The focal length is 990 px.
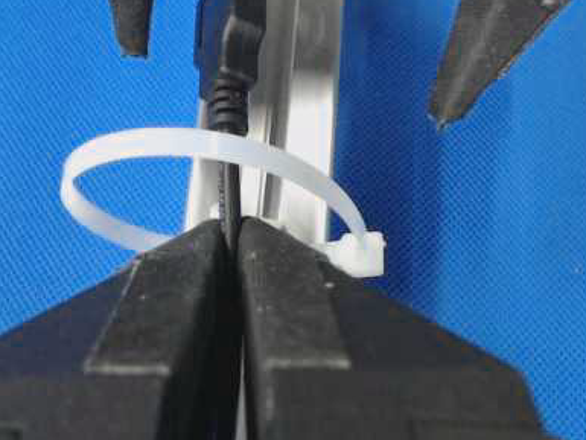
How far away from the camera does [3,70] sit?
0.24 metres

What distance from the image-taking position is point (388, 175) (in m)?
0.23

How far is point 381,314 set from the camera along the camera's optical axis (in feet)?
0.34

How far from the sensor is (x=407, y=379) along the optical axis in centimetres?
8.2

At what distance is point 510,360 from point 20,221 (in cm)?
11.2

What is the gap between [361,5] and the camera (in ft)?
0.84

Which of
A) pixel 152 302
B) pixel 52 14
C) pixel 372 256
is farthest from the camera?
pixel 52 14

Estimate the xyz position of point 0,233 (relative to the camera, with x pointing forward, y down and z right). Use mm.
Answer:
(218, 3, -65)

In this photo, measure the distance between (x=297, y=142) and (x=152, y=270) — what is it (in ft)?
0.30

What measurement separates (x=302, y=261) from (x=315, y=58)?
3.95 inches

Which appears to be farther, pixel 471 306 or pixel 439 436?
pixel 471 306

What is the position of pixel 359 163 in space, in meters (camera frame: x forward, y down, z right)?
(0.234, -0.013, 0.016)

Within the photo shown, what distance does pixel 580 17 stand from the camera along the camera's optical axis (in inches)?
10.20

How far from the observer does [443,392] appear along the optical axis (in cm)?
8.0

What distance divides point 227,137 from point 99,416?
8.4 cm

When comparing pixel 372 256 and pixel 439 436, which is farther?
pixel 372 256

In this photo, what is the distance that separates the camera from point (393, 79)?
0.25 m

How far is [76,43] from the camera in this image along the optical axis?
243 millimetres

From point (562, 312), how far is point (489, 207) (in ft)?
0.10

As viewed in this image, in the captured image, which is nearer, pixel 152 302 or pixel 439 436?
pixel 439 436

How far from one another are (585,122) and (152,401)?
19.0 cm

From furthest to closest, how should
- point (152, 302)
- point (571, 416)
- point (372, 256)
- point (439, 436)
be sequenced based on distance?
point (571, 416) → point (372, 256) → point (152, 302) → point (439, 436)

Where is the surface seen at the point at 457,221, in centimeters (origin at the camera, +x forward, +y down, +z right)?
(23.0, 0.0, 3.8)
